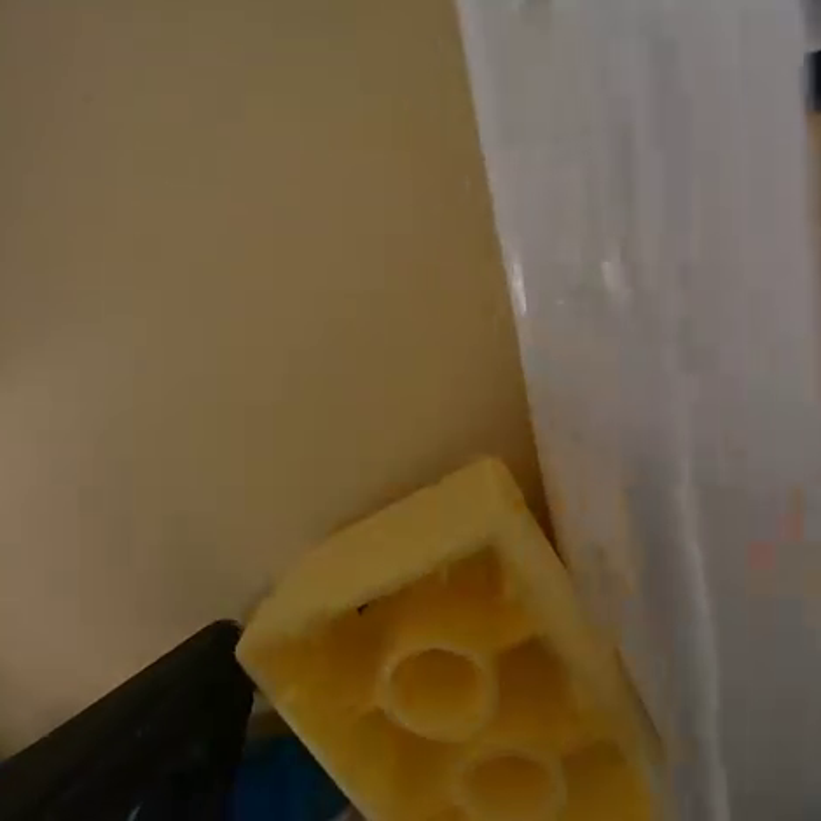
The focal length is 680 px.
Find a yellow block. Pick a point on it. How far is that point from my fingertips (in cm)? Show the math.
Where the fingertips would meet: at (486, 656), depth ~ 9.5 cm
Yellow block: at (439, 724), depth ~ 7.1 cm
Ahead = object depth - fingertip depth = 7.1 - 9.5 = -2.4 cm
Right of the fingertips ~ -0.5 cm
Down from the fingertips ~ -0.1 cm
Straight-line distance = sqrt(ahead**2 + right**2 + down**2) = sqrt((-2.4)**2 + (-0.5)**2 + (-0.1)**2) = 2.5 cm
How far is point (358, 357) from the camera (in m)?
0.087
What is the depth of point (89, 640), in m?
0.101
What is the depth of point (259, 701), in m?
0.097
